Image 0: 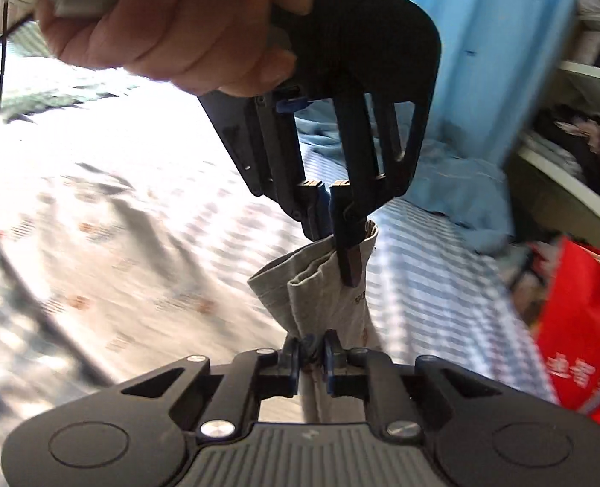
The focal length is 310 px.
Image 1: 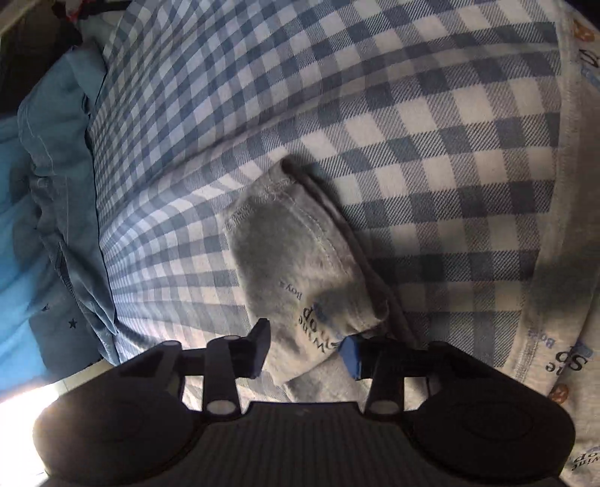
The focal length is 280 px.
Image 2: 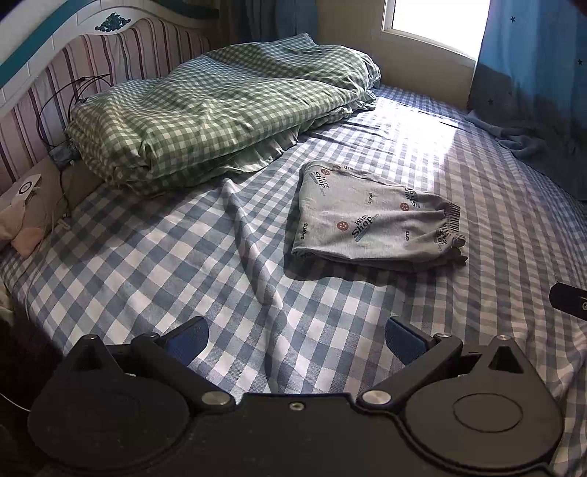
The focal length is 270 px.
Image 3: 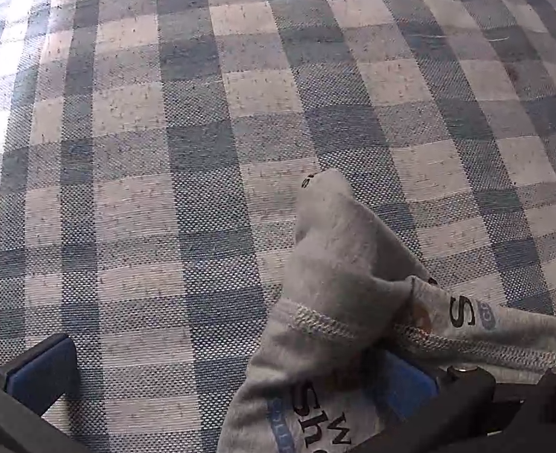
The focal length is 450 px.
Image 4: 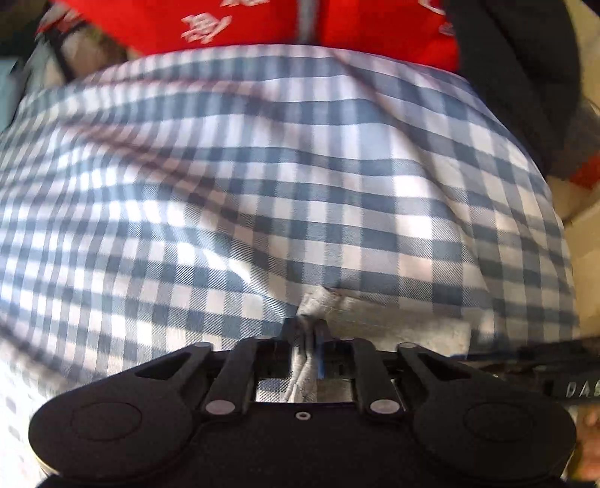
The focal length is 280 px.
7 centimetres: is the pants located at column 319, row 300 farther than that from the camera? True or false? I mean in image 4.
true
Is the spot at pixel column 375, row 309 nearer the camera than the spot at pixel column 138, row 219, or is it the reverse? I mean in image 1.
the spot at pixel column 375, row 309
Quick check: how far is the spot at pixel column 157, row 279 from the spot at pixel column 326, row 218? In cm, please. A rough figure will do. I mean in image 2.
about 26 centimetres
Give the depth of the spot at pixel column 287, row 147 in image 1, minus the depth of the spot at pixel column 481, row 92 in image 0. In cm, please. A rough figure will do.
-93 centimetres
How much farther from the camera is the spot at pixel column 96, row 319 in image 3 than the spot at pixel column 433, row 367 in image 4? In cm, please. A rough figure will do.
7 centimetres
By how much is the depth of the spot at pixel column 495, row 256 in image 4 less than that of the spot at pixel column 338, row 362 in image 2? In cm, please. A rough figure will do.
11 centimetres
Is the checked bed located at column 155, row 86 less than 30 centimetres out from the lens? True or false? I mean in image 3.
true
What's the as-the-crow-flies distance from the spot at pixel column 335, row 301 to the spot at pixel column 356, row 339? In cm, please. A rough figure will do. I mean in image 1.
about 2 centimetres
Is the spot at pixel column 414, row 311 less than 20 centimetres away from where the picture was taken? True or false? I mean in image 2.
false
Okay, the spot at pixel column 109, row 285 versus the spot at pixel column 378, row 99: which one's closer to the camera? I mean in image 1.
the spot at pixel column 378, row 99
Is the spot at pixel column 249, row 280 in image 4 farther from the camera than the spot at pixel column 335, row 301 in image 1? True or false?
true
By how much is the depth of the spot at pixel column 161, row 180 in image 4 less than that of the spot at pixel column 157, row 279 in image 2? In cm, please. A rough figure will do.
17 centimetres
